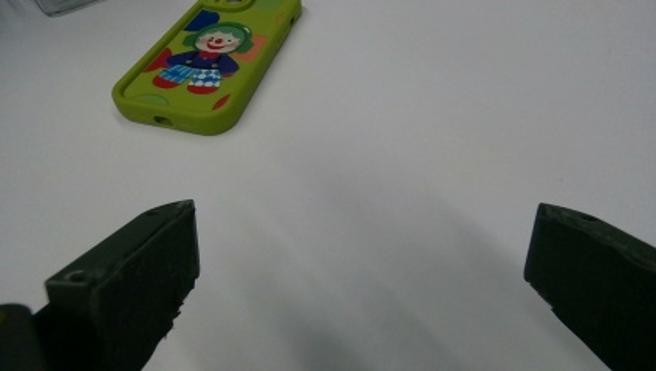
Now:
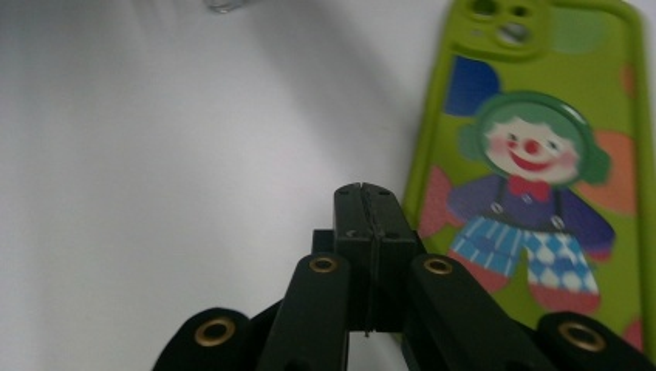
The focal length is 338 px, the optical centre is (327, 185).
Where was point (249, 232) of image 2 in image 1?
[79, 105]
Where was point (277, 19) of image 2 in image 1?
[99, 16]
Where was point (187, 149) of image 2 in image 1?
[37, 79]
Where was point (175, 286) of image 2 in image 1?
[29, 136]
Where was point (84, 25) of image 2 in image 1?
out of view
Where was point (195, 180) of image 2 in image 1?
[43, 91]
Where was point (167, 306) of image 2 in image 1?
[23, 145]
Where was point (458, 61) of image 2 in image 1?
[202, 11]
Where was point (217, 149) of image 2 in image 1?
[58, 76]
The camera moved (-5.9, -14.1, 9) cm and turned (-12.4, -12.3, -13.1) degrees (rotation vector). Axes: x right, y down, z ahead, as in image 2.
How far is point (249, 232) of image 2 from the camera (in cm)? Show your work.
In image 1: (79, 105)
Lens distortion: small
With the camera's turn undone = (79, 105) rotated by (12.4, 12.3, 13.1) degrees = (191, -9)
Parallax in y = -9 - 232 = -241 px
Pixels from centre = -9 - 185 = -194 px
Depth = (focal length × move down - pixels from centre × move ahead) / parallax = (338 × (-14.1) - (-194) × 9) / (-241) = (-4765.8 - (-1746)) / (-241) = -3019.8 / (-241) = 12.5 cm
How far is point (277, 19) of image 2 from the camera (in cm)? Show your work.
In image 1: (99, 16)
Lens distortion: small
With the camera's turn undone = (99, 16) rotated by (12.4, 12.3, 13.1) degrees = (219, -106)
Parallax in y = -106 - 19 = -125 px
Pixels from centre = -106 - 185 = -291 px
Depth = (focal length × move down - pixels from centre × move ahead) / parallax = (338 × (-14.1) - (-291) × 9) / (-125) = (-4765.8 - (-2619)) / (-125) = -2146.8 / (-125) = 17.2 cm
